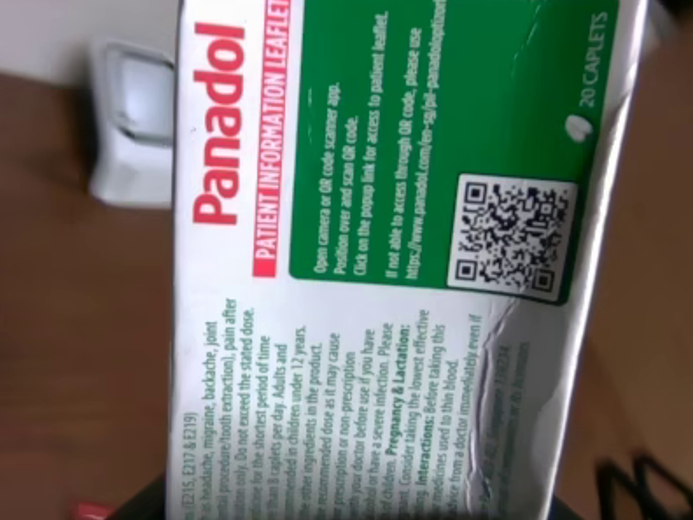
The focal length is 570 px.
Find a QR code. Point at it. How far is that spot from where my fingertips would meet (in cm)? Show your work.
Where the fingertips would meet: at (329, 493), depth ≈ 9.5 cm
QR code: at (511, 233), depth ≈ 6.3 cm
Forward = object depth − fingertip depth = 6.3 − 9.5 = -3.2 cm
Right of the fingertips ≈ 2.0 cm
Down from the fingertips ≈ -4.0 cm
Distance = √(forward² + right² + down²) = √((-3.2)² + 2.0² + (-4.0)²) = 5.5 cm
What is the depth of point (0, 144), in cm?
46.7
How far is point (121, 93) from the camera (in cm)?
47.8
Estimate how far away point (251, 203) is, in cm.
6.3
